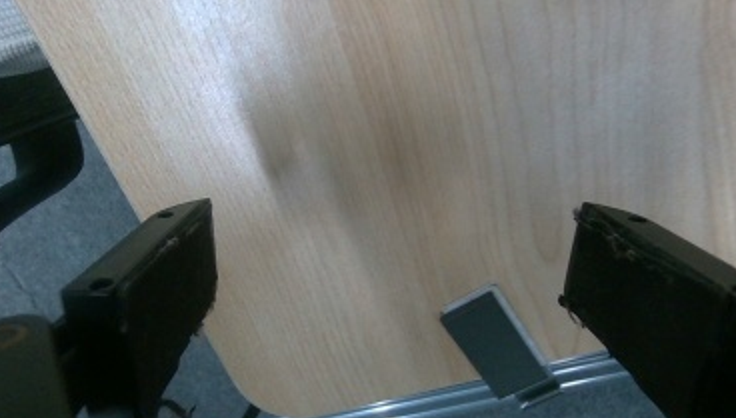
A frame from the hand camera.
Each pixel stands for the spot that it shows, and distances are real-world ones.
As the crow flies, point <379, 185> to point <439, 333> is 60 mm.
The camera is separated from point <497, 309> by 150 mm.
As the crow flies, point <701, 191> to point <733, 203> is 12 mm.
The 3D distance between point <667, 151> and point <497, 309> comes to 70 mm.
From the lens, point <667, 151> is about 131 mm away.
